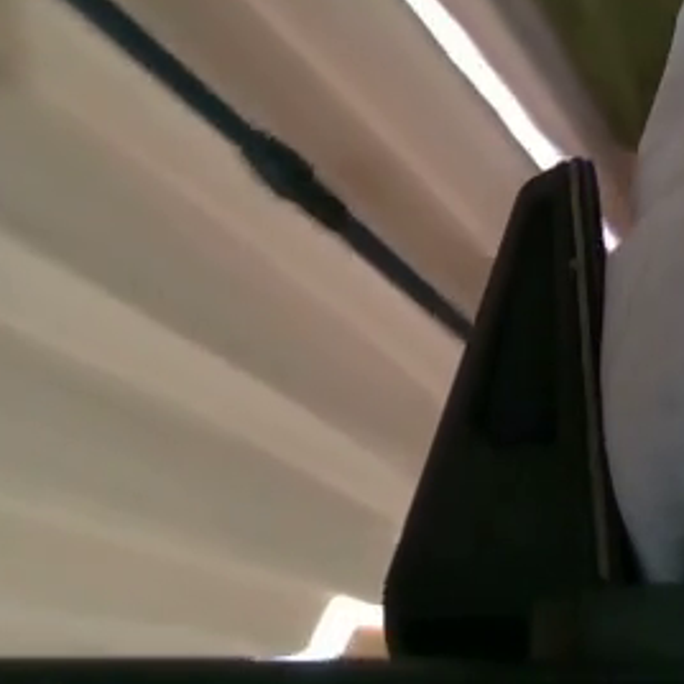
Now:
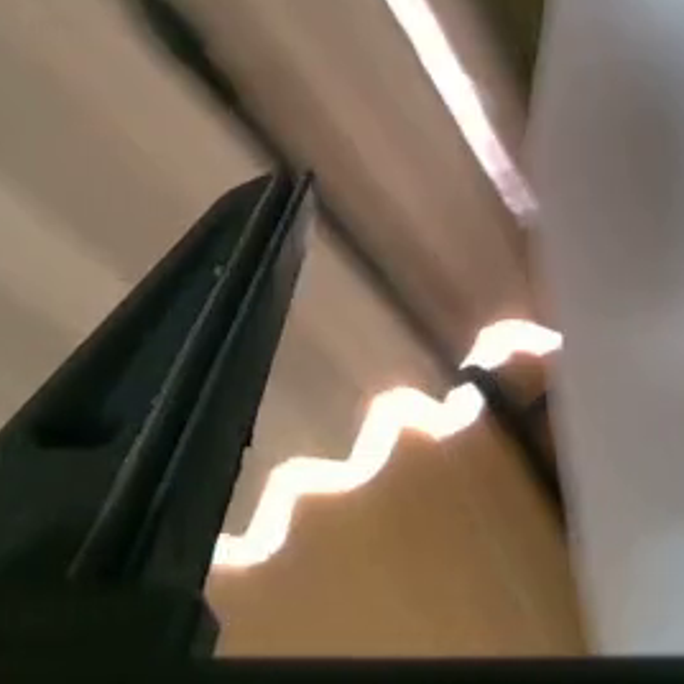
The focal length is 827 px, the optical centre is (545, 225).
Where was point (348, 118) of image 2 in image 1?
[445, 183]
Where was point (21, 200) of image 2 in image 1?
[161, 308]
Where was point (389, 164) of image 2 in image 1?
[489, 219]
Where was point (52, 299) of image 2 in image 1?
[197, 388]
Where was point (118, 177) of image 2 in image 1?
[242, 271]
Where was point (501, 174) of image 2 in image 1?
hidden
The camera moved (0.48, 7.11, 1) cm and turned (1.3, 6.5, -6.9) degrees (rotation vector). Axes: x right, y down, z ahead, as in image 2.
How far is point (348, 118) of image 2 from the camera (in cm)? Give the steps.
Same point in image 1: (445, 183)
Lens distortion: small
With the camera's turn undone = (445, 183) rotated by (-1.3, -6.5, 6.9) degrees = (353, 183)
Disparity in y = 183 - 118 = 65 px
Pixels from centre = 183 - 225 = -42 px
Depth = (focal length * move down - pixels from centre * move ahead) / disparity = (827 * 7.11 - (-42) * 1) / 65 = (5879.97 - (-42)) / 65 = 5921.97 / 65 = 91.1 cm
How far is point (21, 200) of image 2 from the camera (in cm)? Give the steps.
Same point in image 1: (161, 308)
Lens distortion: small
With the camera's turn undone = (161, 308) rotated by (-1.3, -6.5, 6.9) degrees = (30, 277)
Disparity in y = 277 - 200 = 77 px
Pixels from centre = 277 - 225 = 52 px
Depth = (focal length * move down - pixels from centre * move ahead) / disparity = (827 * 7.11 - 52 * 1) / 77 = (5879.97 - 52) / 77 = 5827.97 / 77 = 75.7 cm
